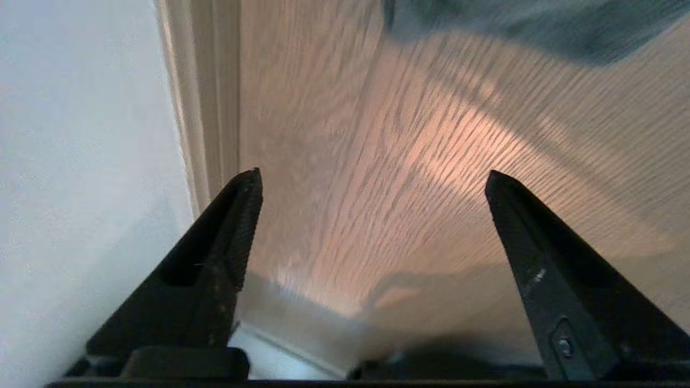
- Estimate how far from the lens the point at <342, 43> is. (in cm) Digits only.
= 26.9
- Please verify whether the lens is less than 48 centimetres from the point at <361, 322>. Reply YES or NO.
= NO
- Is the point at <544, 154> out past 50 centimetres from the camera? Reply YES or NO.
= NO
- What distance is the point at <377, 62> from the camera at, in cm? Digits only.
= 27.1
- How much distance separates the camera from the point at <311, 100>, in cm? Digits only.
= 32.2
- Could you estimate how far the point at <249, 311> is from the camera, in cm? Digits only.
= 85.5
